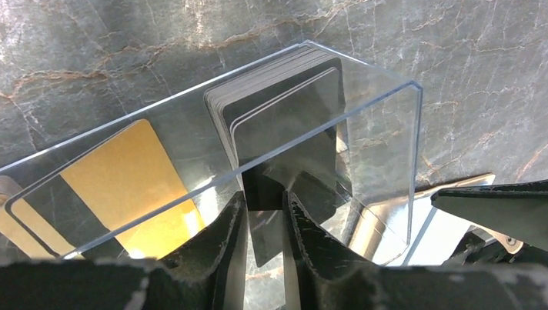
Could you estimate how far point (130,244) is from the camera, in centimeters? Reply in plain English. Relative to the camera, point (130,244) sits at a depth of 15.7 cm.
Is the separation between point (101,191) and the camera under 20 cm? Yes.
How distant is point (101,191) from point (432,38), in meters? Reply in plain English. Between point (432,38) and point (101,191), the distance is 0.185 m.
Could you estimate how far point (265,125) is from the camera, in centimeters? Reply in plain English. Point (265,125) is at a depth of 13.2 cm.
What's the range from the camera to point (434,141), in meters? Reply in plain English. From where the picture was taken, point (434,141) is about 0.238 m away.
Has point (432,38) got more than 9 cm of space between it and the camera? Yes.
